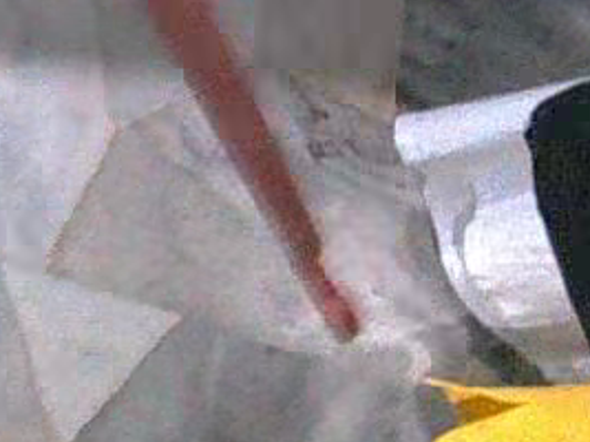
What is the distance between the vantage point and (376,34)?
3.724ft

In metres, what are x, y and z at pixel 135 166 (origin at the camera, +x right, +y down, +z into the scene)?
(-0.159, -0.054, 0.879)

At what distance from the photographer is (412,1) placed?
1192 millimetres

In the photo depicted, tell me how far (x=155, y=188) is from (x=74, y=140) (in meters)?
0.10

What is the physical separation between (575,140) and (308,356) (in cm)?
88.1

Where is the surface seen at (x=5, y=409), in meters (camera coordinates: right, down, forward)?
(-0.246, 0.160, 0.761)

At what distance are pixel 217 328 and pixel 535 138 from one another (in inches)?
31.90

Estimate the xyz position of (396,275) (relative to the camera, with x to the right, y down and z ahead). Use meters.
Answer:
(0.114, 0.059, 1.067)

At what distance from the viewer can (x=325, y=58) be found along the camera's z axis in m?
1.07

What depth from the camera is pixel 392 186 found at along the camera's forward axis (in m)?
1.09

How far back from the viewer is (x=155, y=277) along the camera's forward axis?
2.861 feet

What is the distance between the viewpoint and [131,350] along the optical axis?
2.768 ft

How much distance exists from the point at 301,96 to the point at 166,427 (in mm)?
401

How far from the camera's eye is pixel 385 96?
111.8 cm

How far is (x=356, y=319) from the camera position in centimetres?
101.6

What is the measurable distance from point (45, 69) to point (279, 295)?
337mm

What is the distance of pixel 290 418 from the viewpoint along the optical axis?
939 mm

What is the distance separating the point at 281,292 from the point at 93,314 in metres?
0.22
